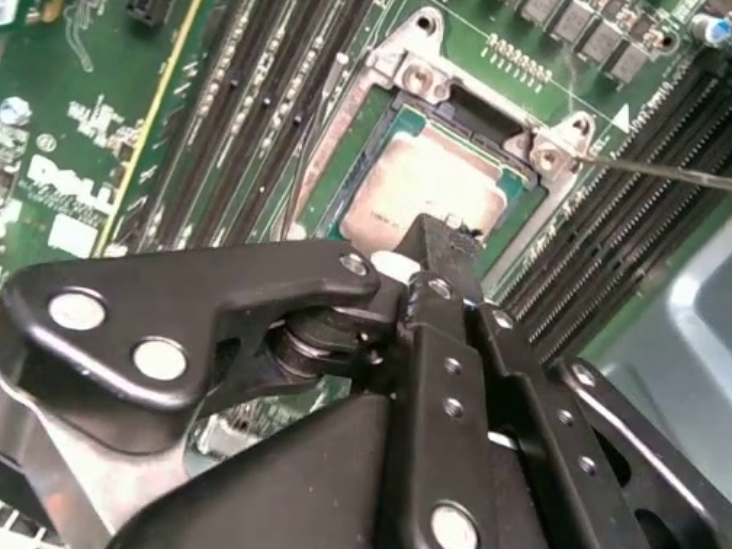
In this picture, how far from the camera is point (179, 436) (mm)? about 71mm
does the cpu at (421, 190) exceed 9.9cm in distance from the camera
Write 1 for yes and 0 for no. 1
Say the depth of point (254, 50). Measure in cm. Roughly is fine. about 16cm
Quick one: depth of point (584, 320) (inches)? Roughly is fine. about 8in
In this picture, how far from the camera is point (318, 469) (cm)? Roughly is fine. about 7cm
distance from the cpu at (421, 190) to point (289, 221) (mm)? about 45mm
